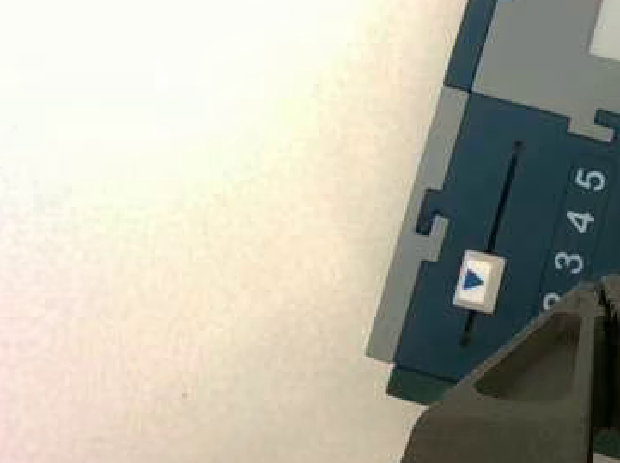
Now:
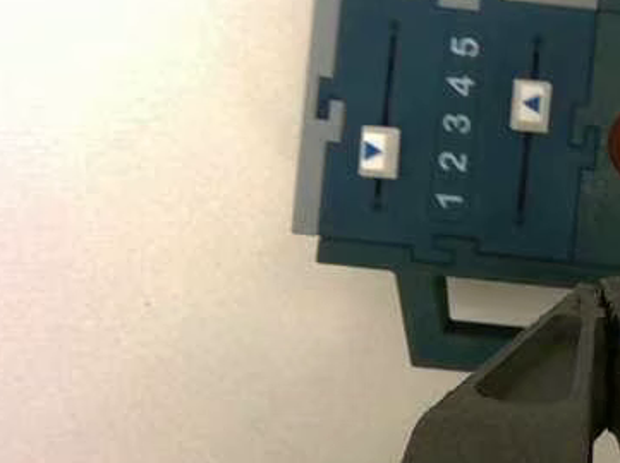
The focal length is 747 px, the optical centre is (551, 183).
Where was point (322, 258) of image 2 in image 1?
[392, 389]
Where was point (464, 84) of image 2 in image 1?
[583, 220]
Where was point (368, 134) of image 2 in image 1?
[471, 261]
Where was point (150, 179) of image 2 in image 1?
[217, 260]
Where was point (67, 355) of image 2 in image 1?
[87, 438]
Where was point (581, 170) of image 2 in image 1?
out of view
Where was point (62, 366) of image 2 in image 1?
[79, 449]
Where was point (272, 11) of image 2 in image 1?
[378, 105]
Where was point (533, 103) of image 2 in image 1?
out of view
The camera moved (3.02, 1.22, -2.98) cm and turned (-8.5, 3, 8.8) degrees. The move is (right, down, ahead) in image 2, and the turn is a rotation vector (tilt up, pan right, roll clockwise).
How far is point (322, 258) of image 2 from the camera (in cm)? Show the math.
In image 1: (392, 389)
Lens distortion: small
Corrected for the turn = (392, 389) rotated by (8.5, -3, -8.8) degrees = (381, 300)
Shift in x = 381 - 322 = 59 px
Pixels from centre = 381 - 551 = -170 px
Depth = (focal length × move right - pixels from centre × move ahead) / shift = (747 × 3.02 - (-170) × (-2.98)) / 59 = (2255.94 - 506.6) / 59 = 1749.34 / 59 = 29.6 cm
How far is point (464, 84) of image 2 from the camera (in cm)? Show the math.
In image 1: (583, 220)
Lens distortion: small
Corrected for the turn = (583, 220) rotated by (8.5, -3, -8.8) degrees = (541, 107)
Shift in x = 541 - 464 = 77 px
Pixels from centre = 541 - 551 = -10 px
Depth = (focal length × move right - pixels from centre × move ahead) / shift = (747 × 3.02 - (-10) × (-2.98)) / 77 = (2255.94 - 29.8) / 77 = 2226.14 / 77 = 28.9 cm
